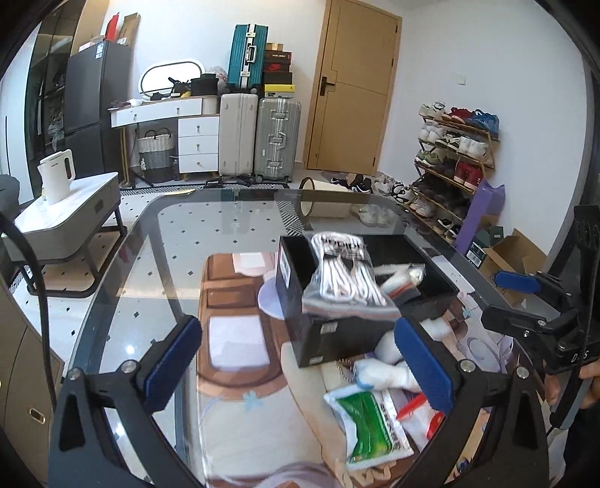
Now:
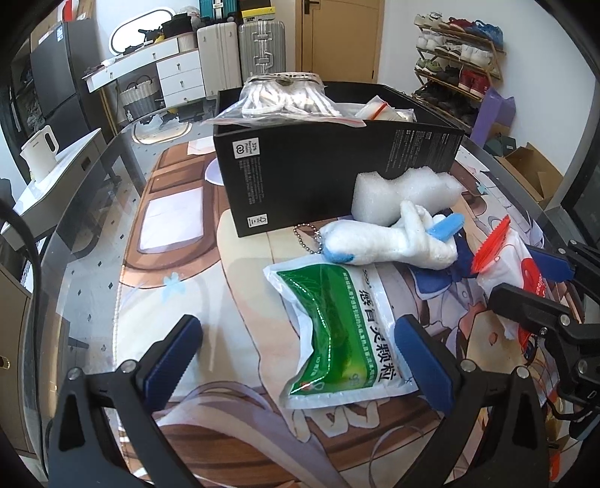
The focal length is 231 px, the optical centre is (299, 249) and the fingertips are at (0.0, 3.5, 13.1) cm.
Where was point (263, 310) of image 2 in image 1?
[321, 419]
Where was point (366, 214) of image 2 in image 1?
[384, 357]
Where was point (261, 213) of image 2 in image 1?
[319, 356]
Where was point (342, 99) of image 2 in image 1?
[376, 259]
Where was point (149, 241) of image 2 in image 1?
[220, 360]
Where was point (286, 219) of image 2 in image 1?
[333, 358]
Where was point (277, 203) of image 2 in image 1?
[332, 351]
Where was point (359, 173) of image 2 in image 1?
[386, 331]
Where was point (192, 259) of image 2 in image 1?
[264, 382]
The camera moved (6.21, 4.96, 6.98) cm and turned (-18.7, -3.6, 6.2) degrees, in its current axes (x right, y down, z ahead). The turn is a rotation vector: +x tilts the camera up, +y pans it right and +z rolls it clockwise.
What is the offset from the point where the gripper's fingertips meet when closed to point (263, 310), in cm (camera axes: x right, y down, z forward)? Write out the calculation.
In image 1: (321, 419)
Lens distortion: too large to triangulate
Estimated depth ≈ 12.2 cm
Right of the camera = (x − centre x) × depth ÷ focal length = (263 − 299) × 12.2 ÷ 231 = -1.9 cm
Down from the camera = (y − centre y) × depth ÷ focal length = (310 − 249) × 12.2 ÷ 231 = 3.2 cm
Offset = (right, down, depth) − fingertips = (-1.9, 3.2, 12.2) − (0.0, 3.5, 13.1) = (-1.9, -0.3, -0.9) cm
Between the fingers? yes
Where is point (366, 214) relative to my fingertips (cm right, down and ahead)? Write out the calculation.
In image 1: (384, 357)
Lens distortion: too large to triangulate
Estimated depth ≈ 13.9 cm
Right of the camera ≈ 4.2 cm
Down from the camera ≈ -2.2 cm
Offset = (right, down, depth) − fingertips = (4.2, -2.2, 13.9) − (0.0, 3.5, 13.1) = (4.2, -5.7, 0.8) cm
Between the fingers? no
